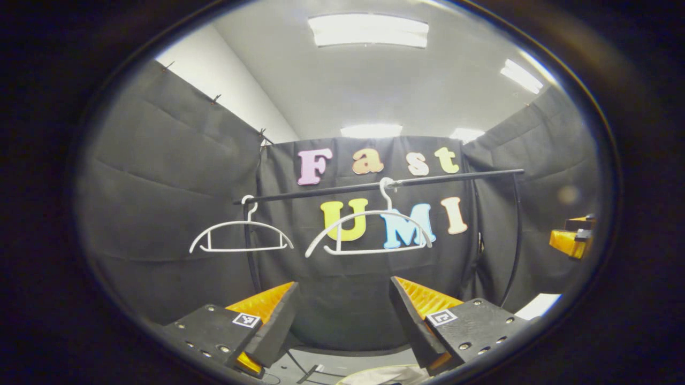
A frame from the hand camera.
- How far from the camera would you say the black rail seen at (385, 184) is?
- 42 cm.
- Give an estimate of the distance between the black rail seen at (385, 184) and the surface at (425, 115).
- 279 cm.
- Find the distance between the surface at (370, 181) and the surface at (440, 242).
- 71 cm.
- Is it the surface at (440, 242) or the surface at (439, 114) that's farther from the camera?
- The surface at (439, 114).
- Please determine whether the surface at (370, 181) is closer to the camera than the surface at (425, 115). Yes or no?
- Yes.
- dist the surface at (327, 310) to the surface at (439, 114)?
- 329 cm.
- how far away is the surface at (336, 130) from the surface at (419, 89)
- 175 cm.
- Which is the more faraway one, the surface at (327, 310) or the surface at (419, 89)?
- The surface at (419, 89).
